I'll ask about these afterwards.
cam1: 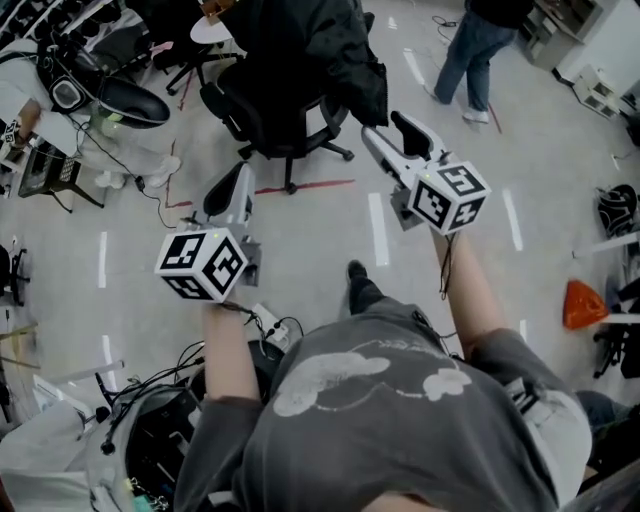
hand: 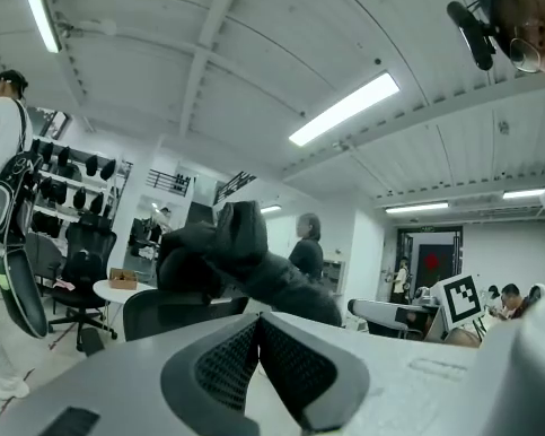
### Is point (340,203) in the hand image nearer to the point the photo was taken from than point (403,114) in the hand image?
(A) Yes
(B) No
B

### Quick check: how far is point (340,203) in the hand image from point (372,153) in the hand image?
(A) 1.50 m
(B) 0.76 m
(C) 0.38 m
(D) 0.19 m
A

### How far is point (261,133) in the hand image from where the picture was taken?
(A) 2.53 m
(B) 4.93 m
A

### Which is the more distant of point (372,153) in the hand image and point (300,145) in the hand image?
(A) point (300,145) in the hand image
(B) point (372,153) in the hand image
B

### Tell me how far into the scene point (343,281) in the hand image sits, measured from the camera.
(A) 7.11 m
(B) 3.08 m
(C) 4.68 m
B

